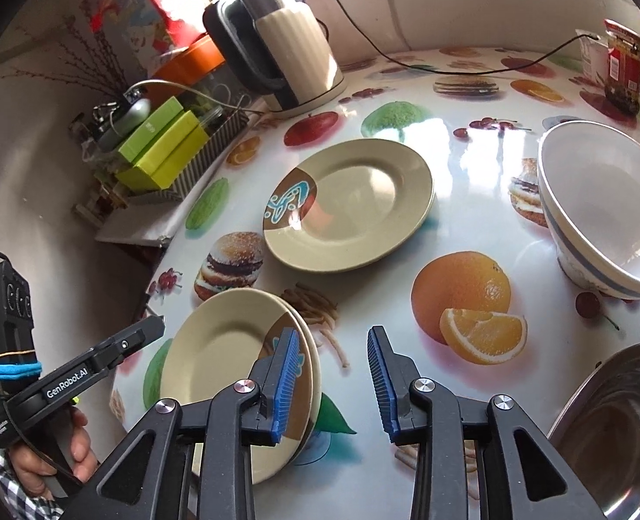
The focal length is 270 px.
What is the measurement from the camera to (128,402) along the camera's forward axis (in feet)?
0.752

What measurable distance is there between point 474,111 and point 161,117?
0.509 metres

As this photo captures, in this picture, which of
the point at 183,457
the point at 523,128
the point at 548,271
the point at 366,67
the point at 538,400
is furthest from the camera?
the point at 366,67

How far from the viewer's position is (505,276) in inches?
5.53

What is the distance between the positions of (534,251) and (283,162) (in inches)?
11.24

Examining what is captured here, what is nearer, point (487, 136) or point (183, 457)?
point (183, 457)

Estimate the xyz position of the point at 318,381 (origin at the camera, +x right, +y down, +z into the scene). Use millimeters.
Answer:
(-1, 71, 146)

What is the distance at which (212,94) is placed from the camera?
47.1 centimetres

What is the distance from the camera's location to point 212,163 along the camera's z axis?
448mm

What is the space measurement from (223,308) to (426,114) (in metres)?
0.294

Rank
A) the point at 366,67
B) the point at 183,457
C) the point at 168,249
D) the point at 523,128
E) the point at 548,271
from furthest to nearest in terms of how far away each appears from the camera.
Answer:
the point at 366,67
the point at 168,249
the point at 523,128
the point at 548,271
the point at 183,457

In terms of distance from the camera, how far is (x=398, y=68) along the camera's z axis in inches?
14.43

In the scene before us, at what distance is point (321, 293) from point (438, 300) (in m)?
0.084

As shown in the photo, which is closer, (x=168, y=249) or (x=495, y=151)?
(x=495, y=151)

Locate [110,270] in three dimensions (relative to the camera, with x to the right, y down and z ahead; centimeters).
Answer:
(-83.3, 3.6, 82.0)

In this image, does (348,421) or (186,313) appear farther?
(186,313)

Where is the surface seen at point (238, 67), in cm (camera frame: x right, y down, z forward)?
(-10.8, -24.9, 26.9)

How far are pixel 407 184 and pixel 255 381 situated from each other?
180 millimetres

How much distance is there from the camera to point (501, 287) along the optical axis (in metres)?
0.138

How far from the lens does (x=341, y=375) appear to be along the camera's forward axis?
0.157 m

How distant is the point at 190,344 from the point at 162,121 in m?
0.427

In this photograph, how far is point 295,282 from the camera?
21.2 cm

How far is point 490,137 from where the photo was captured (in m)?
0.203
